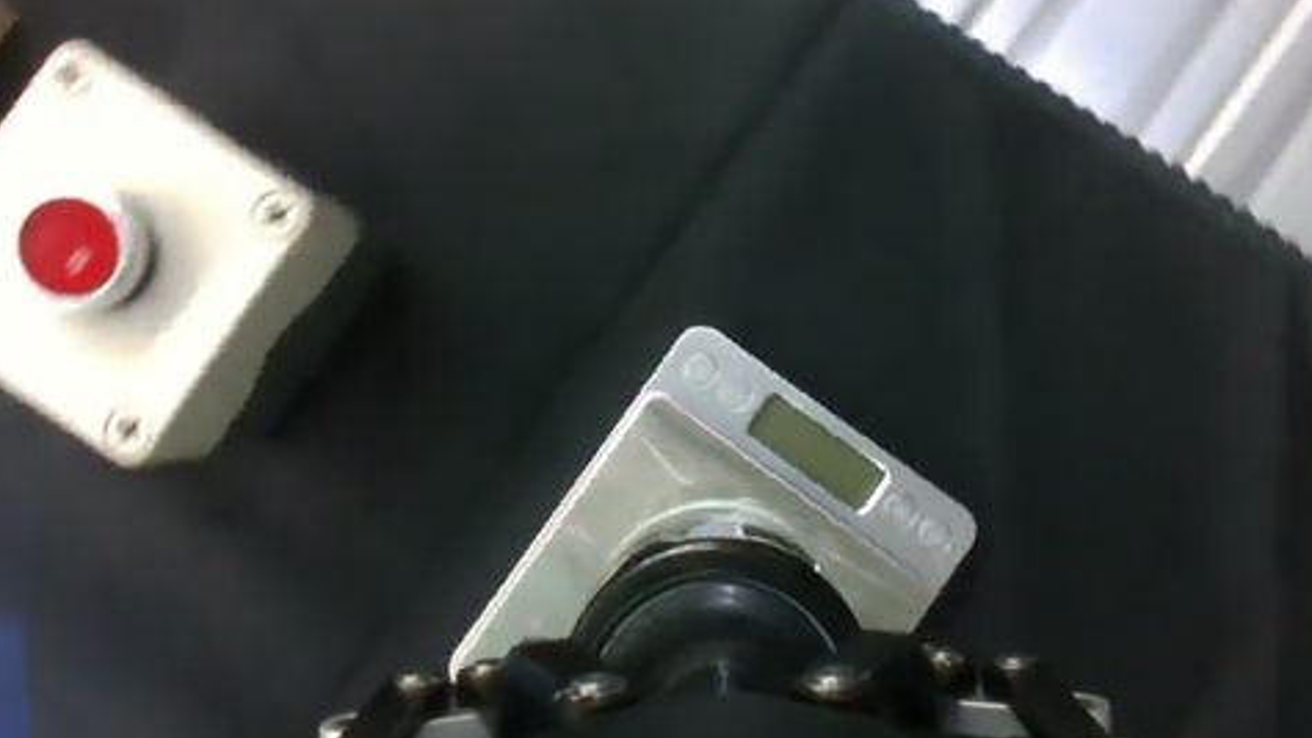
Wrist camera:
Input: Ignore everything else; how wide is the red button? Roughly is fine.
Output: 23 millimeters
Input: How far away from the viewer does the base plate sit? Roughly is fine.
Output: 371 millimeters
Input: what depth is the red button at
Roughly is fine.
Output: 287 millimeters
